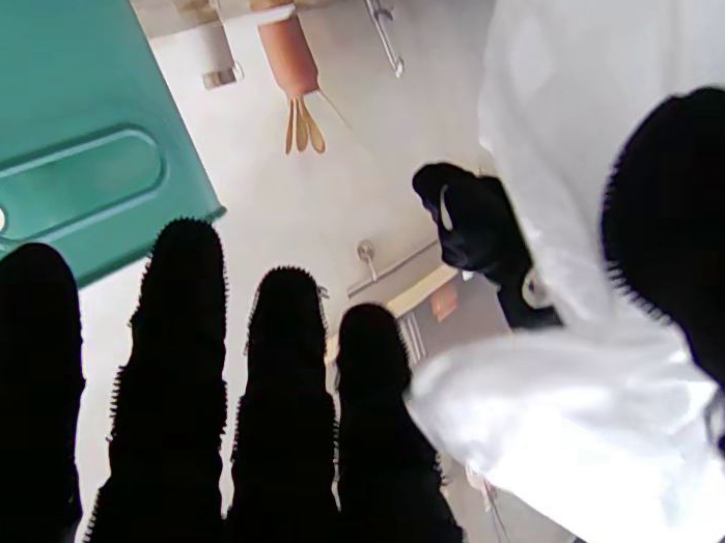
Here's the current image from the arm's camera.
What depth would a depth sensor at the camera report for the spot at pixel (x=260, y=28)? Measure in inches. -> 28.3in
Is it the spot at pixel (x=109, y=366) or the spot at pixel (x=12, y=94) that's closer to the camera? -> the spot at pixel (x=12, y=94)
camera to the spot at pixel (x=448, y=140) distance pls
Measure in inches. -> 36.6in
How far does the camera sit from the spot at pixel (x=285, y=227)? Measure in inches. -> 29.0in
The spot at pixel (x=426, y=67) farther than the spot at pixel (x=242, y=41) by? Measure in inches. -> 7.6in
